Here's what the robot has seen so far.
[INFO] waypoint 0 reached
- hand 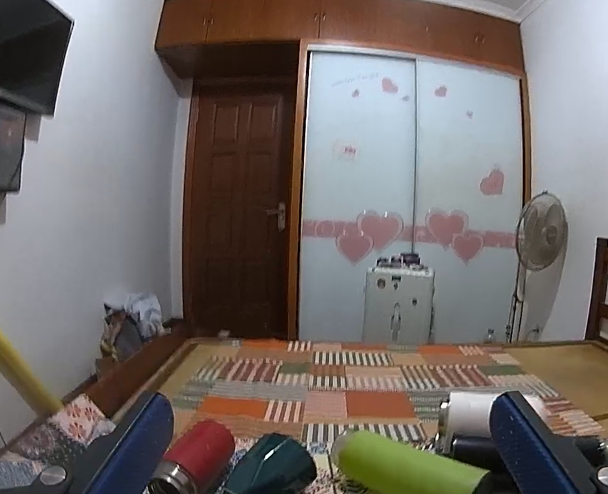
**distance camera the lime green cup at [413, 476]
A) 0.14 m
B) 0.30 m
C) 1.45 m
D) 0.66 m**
B) 0.30 m

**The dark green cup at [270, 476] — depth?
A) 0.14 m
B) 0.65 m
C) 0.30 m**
C) 0.30 m

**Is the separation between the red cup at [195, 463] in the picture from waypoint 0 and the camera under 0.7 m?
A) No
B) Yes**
B) Yes

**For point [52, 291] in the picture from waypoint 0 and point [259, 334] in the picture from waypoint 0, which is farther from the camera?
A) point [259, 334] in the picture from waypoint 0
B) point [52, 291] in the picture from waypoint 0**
A) point [259, 334] in the picture from waypoint 0

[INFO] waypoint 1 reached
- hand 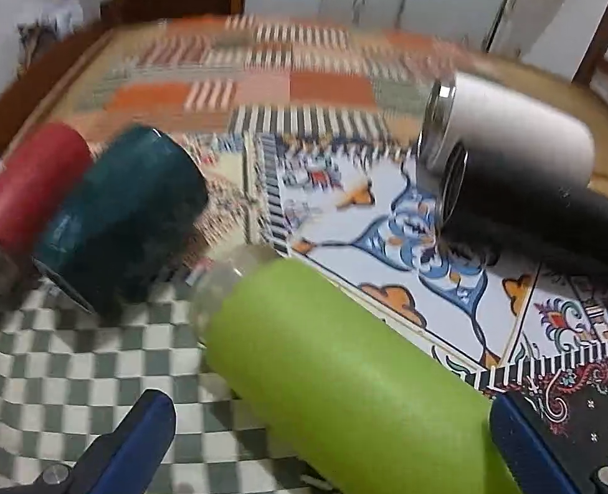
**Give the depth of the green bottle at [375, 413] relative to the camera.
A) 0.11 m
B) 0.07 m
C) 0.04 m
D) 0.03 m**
A) 0.11 m

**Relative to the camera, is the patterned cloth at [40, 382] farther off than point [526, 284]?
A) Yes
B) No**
B) No

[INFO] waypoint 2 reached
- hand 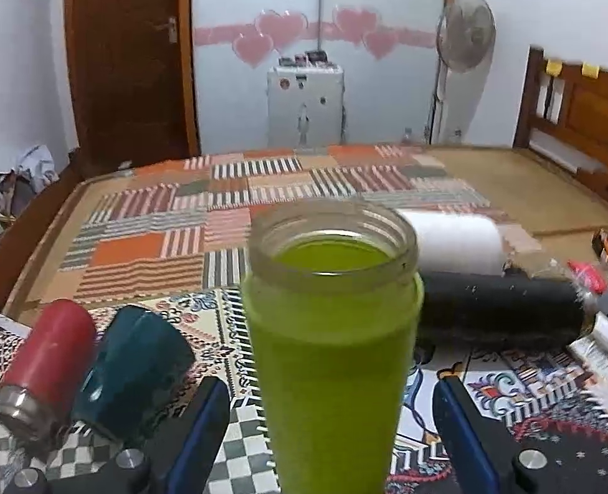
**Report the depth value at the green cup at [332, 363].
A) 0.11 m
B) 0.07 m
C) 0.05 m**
A) 0.11 m

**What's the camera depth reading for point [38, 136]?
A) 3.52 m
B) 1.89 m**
B) 1.89 m

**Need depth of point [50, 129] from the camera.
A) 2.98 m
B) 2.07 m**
B) 2.07 m

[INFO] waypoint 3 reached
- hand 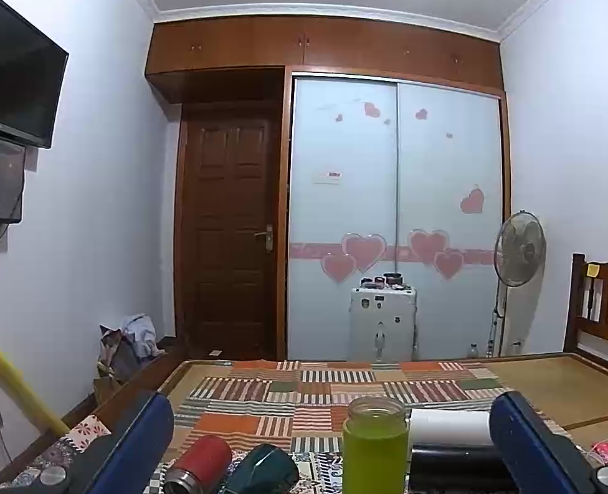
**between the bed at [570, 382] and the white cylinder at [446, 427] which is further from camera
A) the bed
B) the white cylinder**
A) the bed

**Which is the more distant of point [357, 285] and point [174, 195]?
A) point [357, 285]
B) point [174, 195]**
B) point [174, 195]

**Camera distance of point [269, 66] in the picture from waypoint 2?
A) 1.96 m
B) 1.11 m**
A) 1.96 m

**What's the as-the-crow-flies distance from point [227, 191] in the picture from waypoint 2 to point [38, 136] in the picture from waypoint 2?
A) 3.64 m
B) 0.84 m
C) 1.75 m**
C) 1.75 m

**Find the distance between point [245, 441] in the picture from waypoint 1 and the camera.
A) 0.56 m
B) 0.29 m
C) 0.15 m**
C) 0.15 m

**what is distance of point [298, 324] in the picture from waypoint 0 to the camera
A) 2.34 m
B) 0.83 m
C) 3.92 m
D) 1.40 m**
A) 2.34 m

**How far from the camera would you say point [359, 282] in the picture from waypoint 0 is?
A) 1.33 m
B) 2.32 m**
B) 2.32 m

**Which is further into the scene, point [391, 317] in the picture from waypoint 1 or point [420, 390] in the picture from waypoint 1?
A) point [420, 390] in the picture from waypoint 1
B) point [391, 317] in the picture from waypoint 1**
B) point [391, 317] in the picture from waypoint 1

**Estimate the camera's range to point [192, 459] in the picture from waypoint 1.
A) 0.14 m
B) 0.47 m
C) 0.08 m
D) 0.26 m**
A) 0.14 m

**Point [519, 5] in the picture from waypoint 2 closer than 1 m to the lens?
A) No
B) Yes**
A) No

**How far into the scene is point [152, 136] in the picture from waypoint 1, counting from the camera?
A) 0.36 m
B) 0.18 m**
B) 0.18 m

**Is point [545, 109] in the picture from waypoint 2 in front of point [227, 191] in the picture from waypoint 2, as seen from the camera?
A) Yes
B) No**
B) No

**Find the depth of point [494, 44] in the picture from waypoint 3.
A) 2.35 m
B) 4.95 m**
A) 2.35 m

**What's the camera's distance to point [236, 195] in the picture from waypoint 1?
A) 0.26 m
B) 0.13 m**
A) 0.26 m

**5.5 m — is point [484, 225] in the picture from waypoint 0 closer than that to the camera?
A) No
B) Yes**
B) Yes

